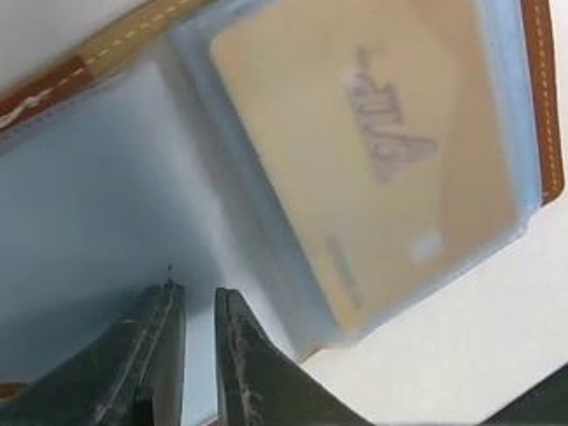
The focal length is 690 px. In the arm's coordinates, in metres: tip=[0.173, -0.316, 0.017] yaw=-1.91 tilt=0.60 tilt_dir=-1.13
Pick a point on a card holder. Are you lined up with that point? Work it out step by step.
Card holder: pixel (312, 130)
Going straight down, the gripper lands at: (196, 294)
Gap right in the image ≈ 0.024 m
Gap up in the image ≈ 0.035 m
Image right, in the arm's axes = (cos(yaw), sin(yaw)) = (cos(-1.91), sin(-1.91)) = (-0.333, -0.943)
Image up, in the arm's axes = (-sin(yaw), cos(yaw)) = (0.943, -0.333)
Move = gap right × image right + gap up × image up = 0.024 × (-0.333, -0.943) + 0.035 × (0.943, -0.333) = (0.025, -0.034) m
New position = tip + move = (0.173, -0.316) + (0.025, -0.034) = (0.198, -0.350) m
Distance to move = √(0.025² + (-0.034)²) = 0.042 m
Lined up (within 0.02 m)? 0.042 ≥ 0.02, so no
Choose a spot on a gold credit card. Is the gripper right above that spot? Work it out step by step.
Gold credit card: pixel (356, 81)
Going straight down, the gripper lands at: (196, 294)
Gap right in the image ≈ 0.033 m
Gap up in the image ≈ 0.045 m
Image right, in the arm's axes = (cos(yaw), sin(yaw)) = (cos(-1.91), sin(-1.91)) = (-0.333, -0.943)
Image up, in the arm's axes = (-sin(yaw), cos(yaw)) = (0.943, -0.333)
Move = gap right × image right + gap up × image up = 0.033 × (-0.333, -0.943) + 0.045 × (0.943, -0.333) = (0.031, -0.046) m
New position = tip + move = (0.173, -0.316) + (0.031, -0.046) = (0.204, -0.362) m
Distance to move = √(0.031² + (-0.046)²) = 0.055 m
Lined up (within 0.02 m)? 0.055 ≥ 0.02, so no
